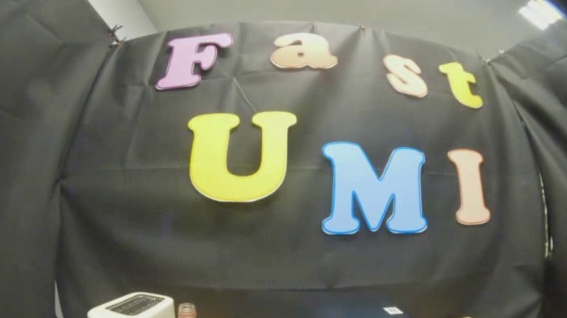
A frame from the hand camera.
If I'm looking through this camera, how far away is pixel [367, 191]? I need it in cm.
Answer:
78.2 cm
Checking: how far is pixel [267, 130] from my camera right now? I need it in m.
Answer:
0.868 m
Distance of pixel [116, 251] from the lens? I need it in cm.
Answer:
67.2 cm
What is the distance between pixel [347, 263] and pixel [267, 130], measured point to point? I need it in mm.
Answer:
544 mm
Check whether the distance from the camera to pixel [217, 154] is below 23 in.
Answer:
No
